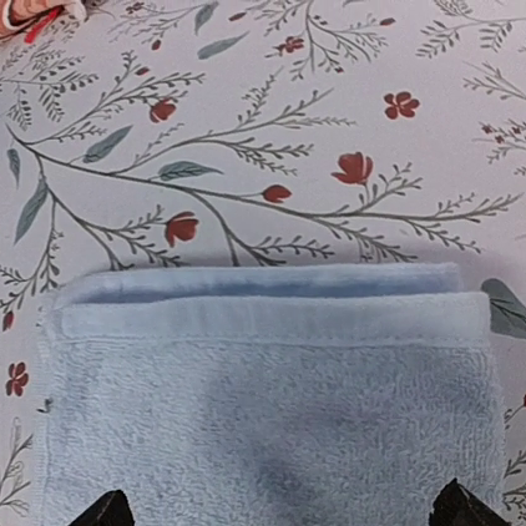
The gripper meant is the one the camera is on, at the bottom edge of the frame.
Approach-axis distance from fingertips to the light blue towel at pixel column 282, row 416, please. 4.1cm
